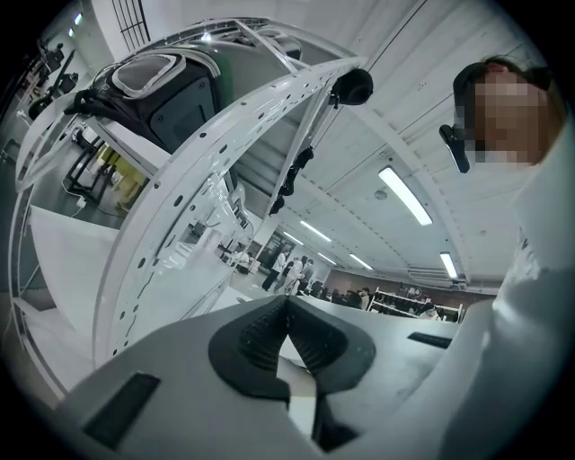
- pixel (216, 119) depth: 0.3 ft.
- pixel (230, 118) range from camera: 0.3 ft.
- est. distance pixel (378, 187) to pixel (377, 207): 1.8 ft.
- pixel (377, 207) depth from viewpoint: 8.0 ft.
- 3D dist pixel (216, 119) to pixel (266, 201): 3.8 ft.
